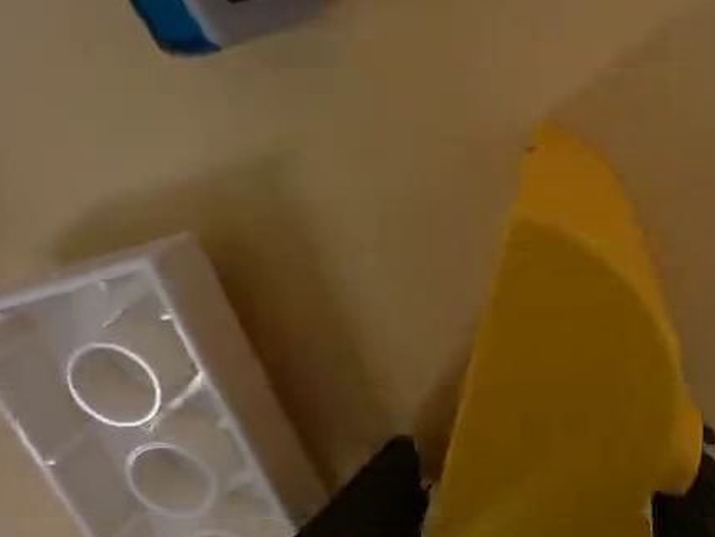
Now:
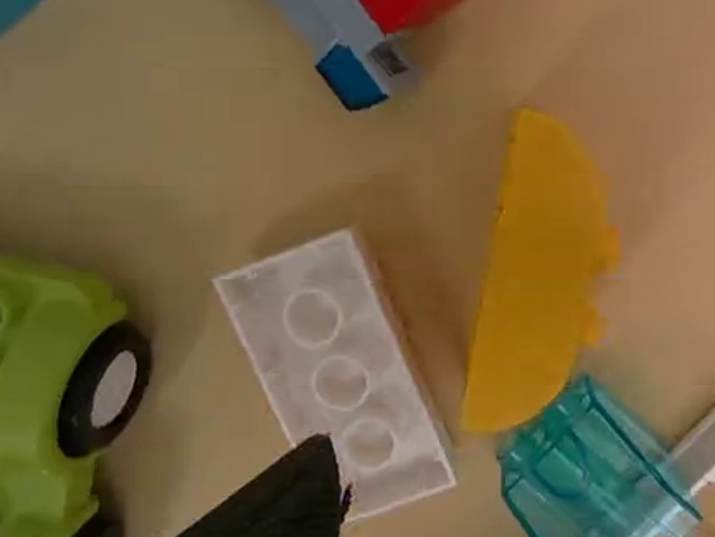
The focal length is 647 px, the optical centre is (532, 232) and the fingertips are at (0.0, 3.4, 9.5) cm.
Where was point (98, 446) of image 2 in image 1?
out of view
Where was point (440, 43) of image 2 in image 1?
out of view
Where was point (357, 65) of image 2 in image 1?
out of view
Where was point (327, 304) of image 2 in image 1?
[138, 371]
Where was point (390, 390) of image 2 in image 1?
[239, 506]
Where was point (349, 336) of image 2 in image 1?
[177, 421]
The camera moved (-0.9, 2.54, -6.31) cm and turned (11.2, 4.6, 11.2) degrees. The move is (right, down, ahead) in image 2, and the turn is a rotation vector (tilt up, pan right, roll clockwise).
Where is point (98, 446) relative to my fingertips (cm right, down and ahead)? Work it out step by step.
Match in image 1: out of view, so can't triangulate
Estimated depth ~ 13.8 cm
Right of the camera = (x - centre x) * depth / focal length = (98 - 532) * 13.8 / 647 = -9.3 cm
Down from the camera = (y - centre y) * depth / focal length = (446 - 232) * 13.8 / 647 = 4.6 cm
From the fingertips = (right, down, depth) - fingertips = (-9.3, 4.6, 13.8) - (0.0, 3.4, 9.5) = (-9.3, 1.2, 4.3) cm
Between the fingers? no
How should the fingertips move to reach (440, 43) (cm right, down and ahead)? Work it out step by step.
Match in image 1: out of view, so can't triangulate
Estimated depth ~ 14.5 cm
Right of the camera = (x - centre x) * depth / focal length = (440 - 532) * 14.5 / 647 = -2.1 cm
Down from the camera = (y - centre y) * depth / focal length = (43 - 232) * 14.5 / 647 = -4.2 cm
From the fingertips = (right, down, depth) - fingertips = (-2.1, -4.2, 14.5) - (0.0, 3.4, 9.5) = (-2.1, -7.6, 5.0) cm
Between the fingers? no
